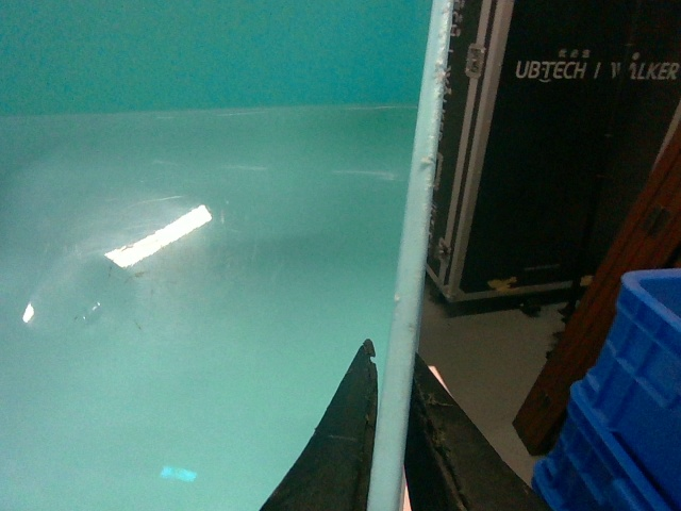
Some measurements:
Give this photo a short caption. Gripper over a teal surface's edge
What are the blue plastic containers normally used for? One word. Storage
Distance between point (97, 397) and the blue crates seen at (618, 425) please Approx. 538 mm
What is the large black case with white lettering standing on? The floor
